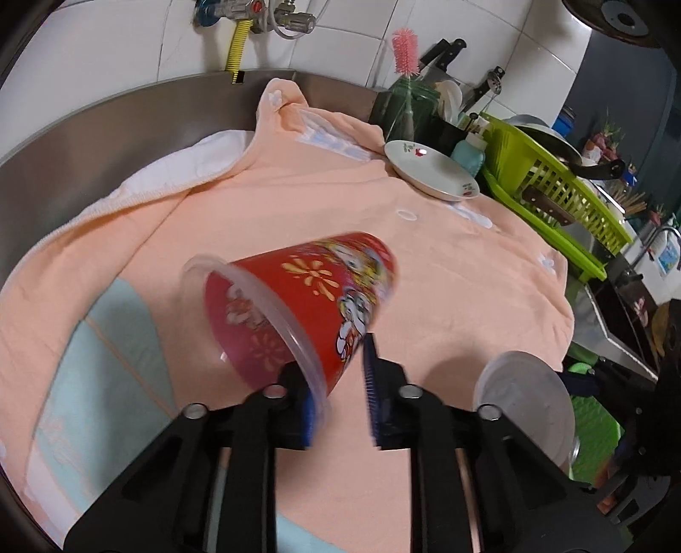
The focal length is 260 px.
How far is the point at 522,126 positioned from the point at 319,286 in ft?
1.622

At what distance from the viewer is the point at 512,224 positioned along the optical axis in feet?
1.239

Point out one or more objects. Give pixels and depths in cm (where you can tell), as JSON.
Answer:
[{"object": "peach towel", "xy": [298, 200], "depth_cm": 26.6}, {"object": "green waste basket", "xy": [594, 430]}, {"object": "pink brush", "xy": [406, 55], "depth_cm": 34.8}, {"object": "white plate", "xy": [430, 175], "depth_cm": 43.8}, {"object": "green dish rack", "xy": [553, 196], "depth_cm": 34.3}, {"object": "red printed plastic cup", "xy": [307, 298], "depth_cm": 9.0}]

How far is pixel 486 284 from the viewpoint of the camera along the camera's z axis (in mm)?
266

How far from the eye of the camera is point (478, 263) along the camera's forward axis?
0.949ft

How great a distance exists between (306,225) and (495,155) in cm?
41.5

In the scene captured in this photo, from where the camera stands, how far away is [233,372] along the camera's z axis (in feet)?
0.448

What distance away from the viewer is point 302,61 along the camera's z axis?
0.384 meters

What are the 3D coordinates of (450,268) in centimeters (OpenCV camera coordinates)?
(11.5, -0.7, 26.4)

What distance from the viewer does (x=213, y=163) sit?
0.227 meters

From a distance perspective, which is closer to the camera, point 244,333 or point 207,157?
point 244,333

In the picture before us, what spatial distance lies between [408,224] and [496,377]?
7.87 inches

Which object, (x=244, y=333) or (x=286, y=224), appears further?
(x=286, y=224)

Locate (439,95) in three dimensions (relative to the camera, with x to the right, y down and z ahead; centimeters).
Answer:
(20.7, -38.3, 43.5)

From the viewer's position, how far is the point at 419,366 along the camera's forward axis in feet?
0.573

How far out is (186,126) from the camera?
0.224m

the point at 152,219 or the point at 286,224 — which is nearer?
the point at 152,219

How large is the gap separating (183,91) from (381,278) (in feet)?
0.913
